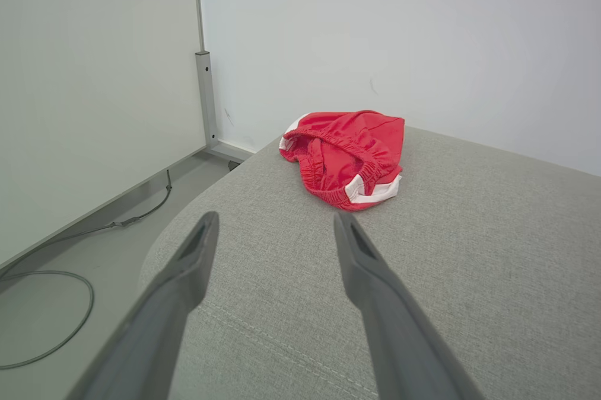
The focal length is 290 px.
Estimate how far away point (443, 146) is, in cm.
43.0
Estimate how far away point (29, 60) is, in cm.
49.2
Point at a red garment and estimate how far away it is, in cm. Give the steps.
Position in the image: (343, 146)
Edges: (284, 157), (398, 163)
Apparent size = √((398 - 284)² + (163 - 157)²) = 114 px
True size ≈ 15.0 cm
Depth = focal length · true size / apparent size = 290 · 15.0 / 114 = 38.2 cm
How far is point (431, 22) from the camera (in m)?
0.556
